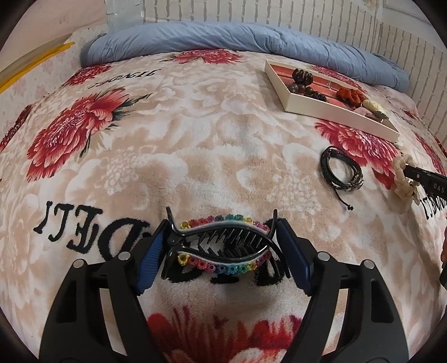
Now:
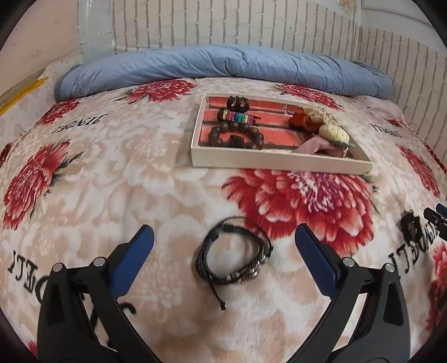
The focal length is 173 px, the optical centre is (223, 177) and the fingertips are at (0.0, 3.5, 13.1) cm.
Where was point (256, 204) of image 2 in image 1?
[340, 143]
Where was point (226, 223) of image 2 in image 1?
[333, 149]
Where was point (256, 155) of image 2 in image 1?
[332, 109]
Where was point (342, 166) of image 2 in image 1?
[382, 131]
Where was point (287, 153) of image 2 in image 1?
[351, 112]
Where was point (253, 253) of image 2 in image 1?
[351, 172]
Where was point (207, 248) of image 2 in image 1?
[328, 164]
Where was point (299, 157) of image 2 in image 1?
[359, 116]
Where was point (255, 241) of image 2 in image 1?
[349, 165]
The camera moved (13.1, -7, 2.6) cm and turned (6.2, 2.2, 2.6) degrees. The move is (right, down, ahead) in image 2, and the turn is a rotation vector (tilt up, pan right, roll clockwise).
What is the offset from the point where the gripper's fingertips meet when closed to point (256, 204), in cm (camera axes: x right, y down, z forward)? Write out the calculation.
Same point in image 1: (340, 143)
Lens distortion: too large to triangulate
Estimated depth ≈ 20.6 cm
Right of the camera ≈ 4.1 cm
Down from the camera ≈ 3.2 cm
Offset = (right, down, depth) - fingertips = (4.1, 3.2, 20.6) - (0.0, 3.5, 13.1) = (4.1, -0.3, 7.5) cm
Between the fingers? no
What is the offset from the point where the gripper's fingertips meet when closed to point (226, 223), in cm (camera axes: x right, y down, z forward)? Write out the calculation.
Same point in image 1: (333, 149)
Lens distortion: too large to triangulate
Estimated depth ≈ 17.7 cm
Right of the camera = (x - centre x) · depth / focal length = (226 - 223) · 17.7 / 173 = 0.3 cm
Down from the camera = (y - centre y) · depth / focal length = (223 - 177) · 17.7 / 173 = 4.7 cm
Offset = (right, down, depth) - fingertips = (0.3, 4.7, 17.7) - (0.0, 3.5, 13.1) = (0.3, 1.2, 4.6) cm
Between the fingers? no
